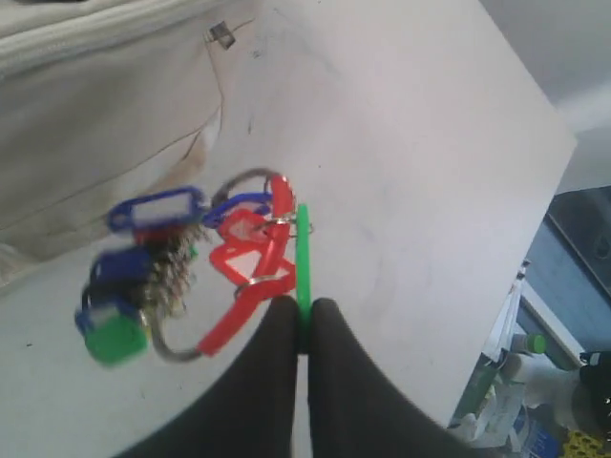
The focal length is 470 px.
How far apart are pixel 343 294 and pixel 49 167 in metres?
0.27

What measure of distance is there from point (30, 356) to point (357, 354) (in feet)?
0.97

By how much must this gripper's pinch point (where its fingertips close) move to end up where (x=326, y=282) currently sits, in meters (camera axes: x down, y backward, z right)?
(0.036, -0.307, 0.020)

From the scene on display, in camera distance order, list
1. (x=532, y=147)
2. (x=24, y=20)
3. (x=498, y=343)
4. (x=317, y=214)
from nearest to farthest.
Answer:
(x=24, y=20) < (x=317, y=214) < (x=532, y=147) < (x=498, y=343)

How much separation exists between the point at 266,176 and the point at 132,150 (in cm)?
13.6

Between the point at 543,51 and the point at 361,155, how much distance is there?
0.35 m

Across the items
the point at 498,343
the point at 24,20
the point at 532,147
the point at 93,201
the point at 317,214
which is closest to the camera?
the point at 24,20

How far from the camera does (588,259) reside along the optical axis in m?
1.81

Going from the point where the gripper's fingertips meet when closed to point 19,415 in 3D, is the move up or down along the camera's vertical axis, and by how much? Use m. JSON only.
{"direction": "down", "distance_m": 0.099}

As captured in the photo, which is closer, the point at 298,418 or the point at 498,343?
the point at 298,418

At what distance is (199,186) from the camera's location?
1.256ft

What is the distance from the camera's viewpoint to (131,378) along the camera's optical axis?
1.094ft

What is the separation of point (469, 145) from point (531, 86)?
0.547ft

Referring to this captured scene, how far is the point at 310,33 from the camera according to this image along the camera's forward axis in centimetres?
46.8

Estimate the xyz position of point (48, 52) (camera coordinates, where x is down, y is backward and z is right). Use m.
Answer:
(-0.055, -0.169, -0.091)

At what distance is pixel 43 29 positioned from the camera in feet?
0.54

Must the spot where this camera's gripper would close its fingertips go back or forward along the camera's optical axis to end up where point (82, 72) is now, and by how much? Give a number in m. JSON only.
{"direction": "forward", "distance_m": 0.069}

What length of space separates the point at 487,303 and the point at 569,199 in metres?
1.55

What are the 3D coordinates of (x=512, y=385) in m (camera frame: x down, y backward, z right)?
(0.507, -1.351, 0.590)

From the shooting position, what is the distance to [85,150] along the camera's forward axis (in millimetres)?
279

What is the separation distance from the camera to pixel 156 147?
1.051 ft

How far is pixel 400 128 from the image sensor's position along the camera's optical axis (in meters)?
0.51

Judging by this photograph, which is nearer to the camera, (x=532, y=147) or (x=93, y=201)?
(x=93, y=201)

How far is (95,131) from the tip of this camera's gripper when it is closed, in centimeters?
20.8

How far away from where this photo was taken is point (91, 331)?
12.73 inches

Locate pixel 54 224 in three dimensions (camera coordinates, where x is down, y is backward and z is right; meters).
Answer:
(0.011, -0.310, -0.163)

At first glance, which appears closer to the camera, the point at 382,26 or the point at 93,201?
the point at 93,201
